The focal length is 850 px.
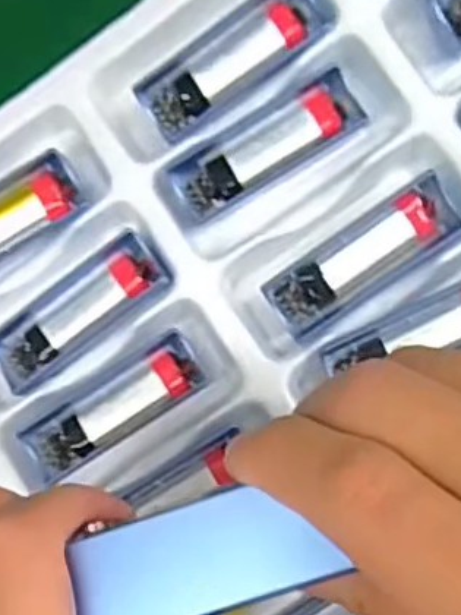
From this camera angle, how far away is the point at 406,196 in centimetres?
33.9

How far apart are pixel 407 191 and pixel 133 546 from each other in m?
0.203

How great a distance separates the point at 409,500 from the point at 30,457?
0.752ft

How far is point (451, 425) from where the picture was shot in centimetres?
15.6

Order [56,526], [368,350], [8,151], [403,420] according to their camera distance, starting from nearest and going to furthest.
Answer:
1. [403,420]
2. [56,526]
3. [368,350]
4. [8,151]

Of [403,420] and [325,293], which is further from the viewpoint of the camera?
[325,293]

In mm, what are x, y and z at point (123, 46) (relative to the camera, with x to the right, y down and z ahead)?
(-44, -107, 366)

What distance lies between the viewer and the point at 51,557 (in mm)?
176

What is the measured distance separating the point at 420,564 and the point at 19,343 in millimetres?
250

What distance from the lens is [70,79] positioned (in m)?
0.368

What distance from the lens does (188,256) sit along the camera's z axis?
0.350m

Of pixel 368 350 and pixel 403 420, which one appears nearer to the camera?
pixel 403 420

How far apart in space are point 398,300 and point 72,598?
0.201 metres

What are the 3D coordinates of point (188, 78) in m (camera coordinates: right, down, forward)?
(-0.017, -0.092, 0.358)

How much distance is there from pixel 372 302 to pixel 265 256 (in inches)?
1.98

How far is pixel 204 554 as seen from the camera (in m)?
0.181

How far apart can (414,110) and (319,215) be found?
54 millimetres

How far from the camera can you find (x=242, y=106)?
0.355 metres

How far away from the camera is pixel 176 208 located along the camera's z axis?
1.162ft

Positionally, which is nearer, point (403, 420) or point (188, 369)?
point (403, 420)

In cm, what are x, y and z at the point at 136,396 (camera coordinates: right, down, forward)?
(-3.8, 3.6, 34.8)

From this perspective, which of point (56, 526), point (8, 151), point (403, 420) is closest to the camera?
point (403, 420)

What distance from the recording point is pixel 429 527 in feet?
0.473
